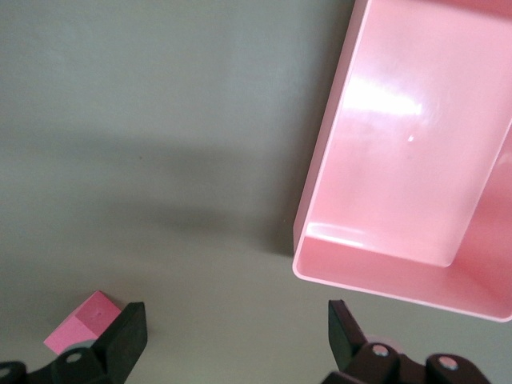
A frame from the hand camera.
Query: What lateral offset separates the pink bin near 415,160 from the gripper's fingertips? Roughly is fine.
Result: right by 8 inches
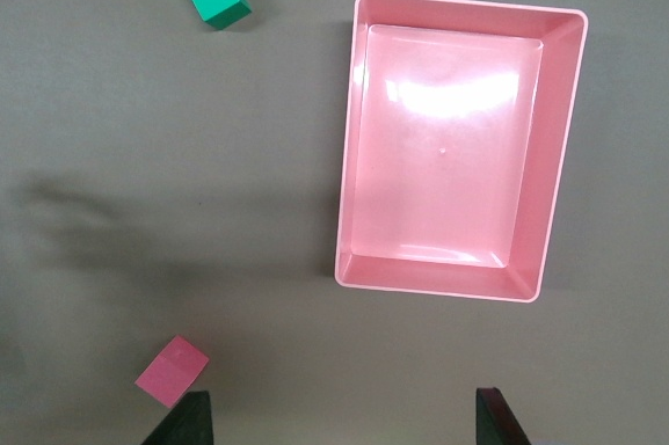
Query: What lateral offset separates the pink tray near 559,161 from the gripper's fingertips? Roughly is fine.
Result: right by 9 inches
